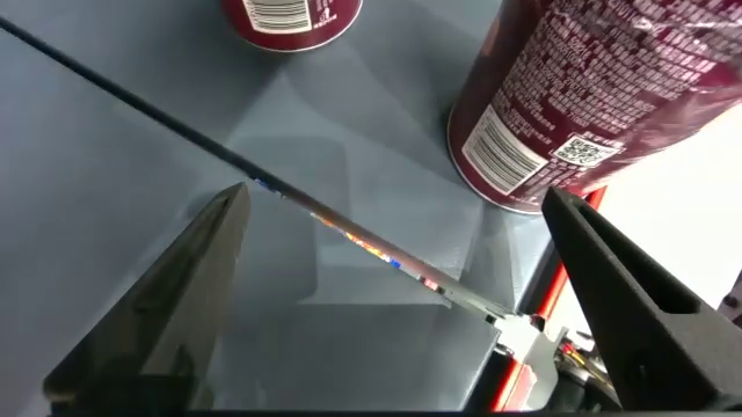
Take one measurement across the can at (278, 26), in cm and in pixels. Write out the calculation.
True span ≈ 5.1 cm
Opposite edges: (233, 26), (349, 26)
Apparent span = 349 - 233 = 116 px
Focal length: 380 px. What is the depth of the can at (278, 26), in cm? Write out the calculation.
Depth = focal length · true span / apparent span = 380 · 5.1 / 116 = 16.7 cm
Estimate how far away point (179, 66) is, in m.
0.18
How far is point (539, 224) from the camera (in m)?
0.15
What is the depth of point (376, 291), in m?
0.15
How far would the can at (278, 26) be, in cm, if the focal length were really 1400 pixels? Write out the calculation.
Depth = focal length · true span / apparent span = 1400 · 5.1 / 116 = 61.6 cm
